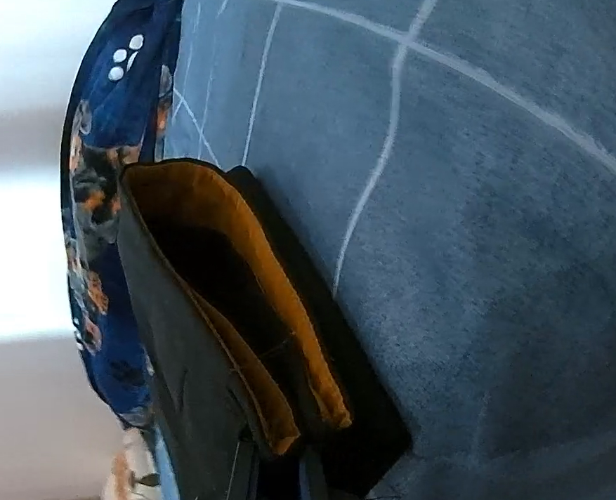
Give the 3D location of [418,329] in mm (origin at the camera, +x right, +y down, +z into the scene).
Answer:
(29, 20, 110)

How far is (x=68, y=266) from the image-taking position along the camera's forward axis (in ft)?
2.431

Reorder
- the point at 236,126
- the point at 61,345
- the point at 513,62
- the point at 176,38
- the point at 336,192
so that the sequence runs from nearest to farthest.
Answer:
the point at 513,62 < the point at 336,192 < the point at 236,126 < the point at 176,38 < the point at 61,345

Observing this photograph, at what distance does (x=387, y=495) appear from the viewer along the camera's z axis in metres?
0.120

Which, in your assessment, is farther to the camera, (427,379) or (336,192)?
(336,192)

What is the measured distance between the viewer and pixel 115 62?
52.9 cm

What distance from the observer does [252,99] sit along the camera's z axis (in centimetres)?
23.2

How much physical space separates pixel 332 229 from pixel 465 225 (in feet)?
0.205

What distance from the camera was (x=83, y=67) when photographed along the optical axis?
1.842ft

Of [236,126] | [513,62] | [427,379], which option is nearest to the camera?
[513,62]

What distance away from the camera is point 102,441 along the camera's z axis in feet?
3.416

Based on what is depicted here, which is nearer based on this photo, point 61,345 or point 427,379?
point 427,379

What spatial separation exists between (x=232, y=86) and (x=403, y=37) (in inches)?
7.16

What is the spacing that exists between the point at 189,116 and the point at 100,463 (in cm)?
114.4

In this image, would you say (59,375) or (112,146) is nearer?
(112,146)

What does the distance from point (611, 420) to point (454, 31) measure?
95 millimetres

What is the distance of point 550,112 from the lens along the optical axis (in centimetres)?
7.3

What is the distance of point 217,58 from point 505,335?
0.302 m

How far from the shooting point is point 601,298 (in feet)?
0.224

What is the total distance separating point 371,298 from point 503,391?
0.168 feet

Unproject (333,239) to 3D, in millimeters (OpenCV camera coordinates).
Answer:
(9, -4, 151)

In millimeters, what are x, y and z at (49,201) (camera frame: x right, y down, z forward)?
(-460, -111, 686)

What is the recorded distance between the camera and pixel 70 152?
58.1 cm
